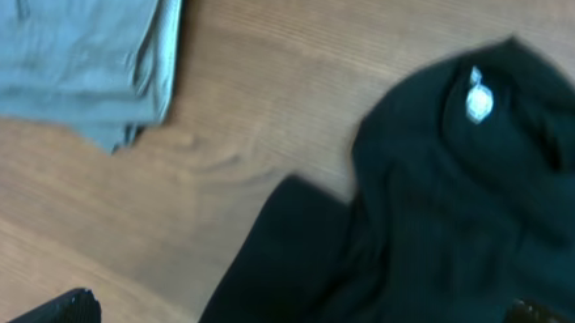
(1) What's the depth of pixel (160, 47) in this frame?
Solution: 0.299 metres
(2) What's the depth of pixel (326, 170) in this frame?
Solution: 0.310 metres
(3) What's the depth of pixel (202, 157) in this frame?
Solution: 0.331 metres
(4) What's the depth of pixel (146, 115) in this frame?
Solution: 0.301 metres
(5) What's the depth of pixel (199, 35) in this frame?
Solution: 0.343 metres
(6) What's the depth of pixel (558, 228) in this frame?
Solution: 0.273 metres
